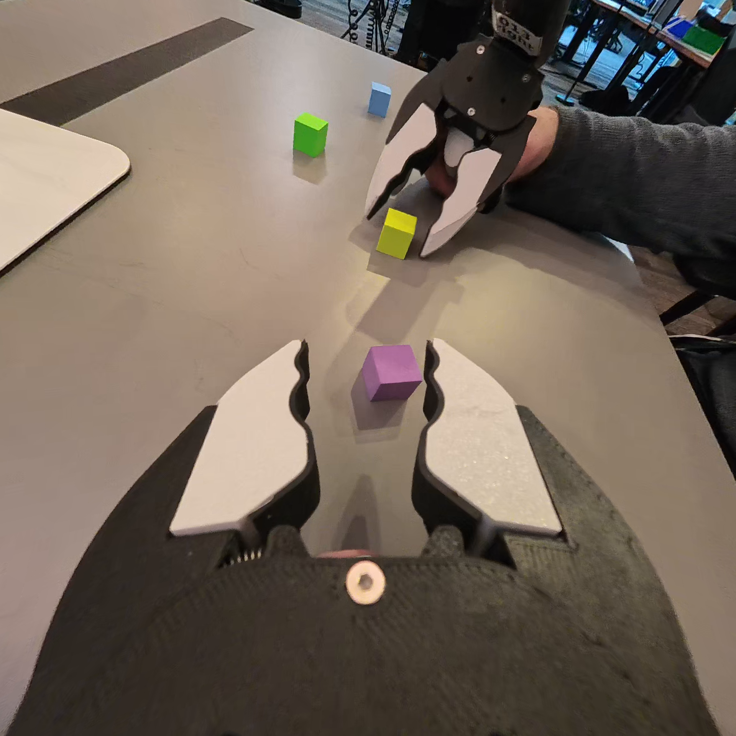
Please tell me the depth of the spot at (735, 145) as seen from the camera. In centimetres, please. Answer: 28.0 centimetres
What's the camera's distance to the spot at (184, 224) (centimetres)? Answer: 22.8 centimetres
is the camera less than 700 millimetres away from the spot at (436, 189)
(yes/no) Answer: Yes
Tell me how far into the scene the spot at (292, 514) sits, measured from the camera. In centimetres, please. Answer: 7.0 centimetres
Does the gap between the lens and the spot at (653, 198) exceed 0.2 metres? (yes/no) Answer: Yes
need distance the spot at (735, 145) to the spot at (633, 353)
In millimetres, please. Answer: 211 millimetres
